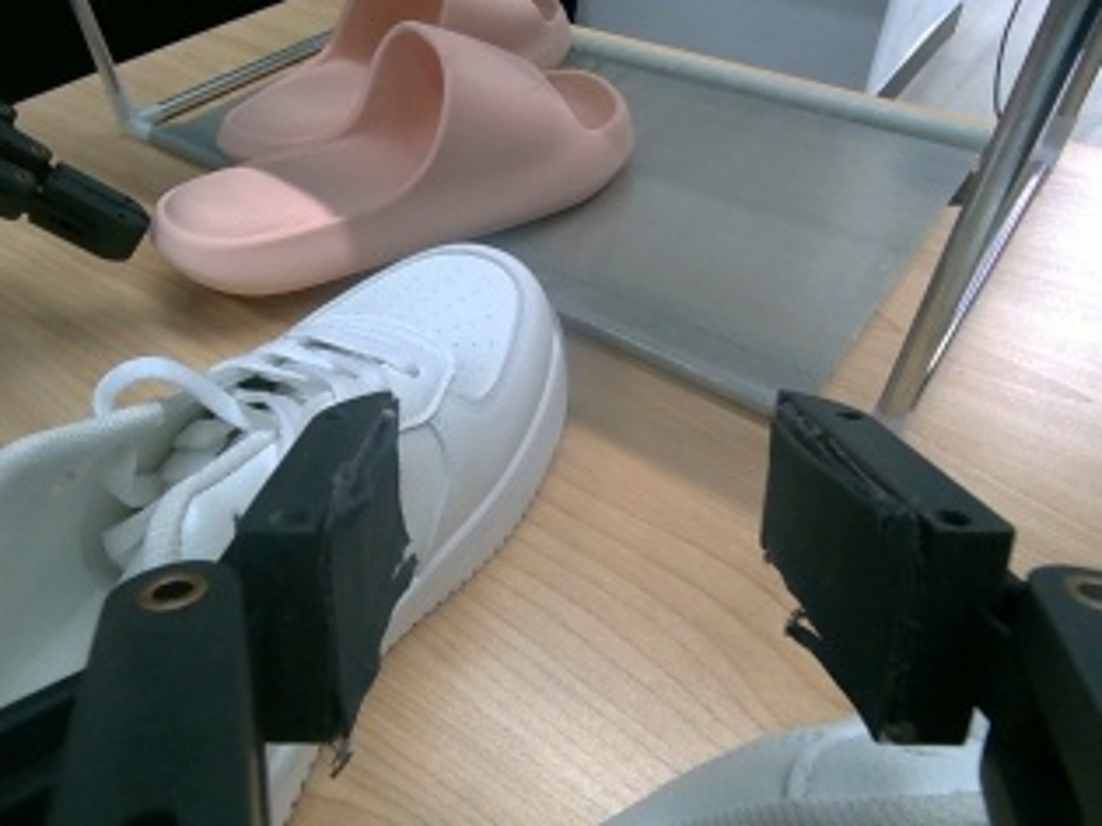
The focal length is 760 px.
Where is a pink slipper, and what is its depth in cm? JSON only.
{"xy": [481, 141], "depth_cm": 35.3}
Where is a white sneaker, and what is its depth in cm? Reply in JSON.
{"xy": [110, 498], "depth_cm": 18.3}
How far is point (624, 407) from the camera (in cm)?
29.9
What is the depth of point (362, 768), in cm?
21.0
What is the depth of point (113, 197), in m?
0.314
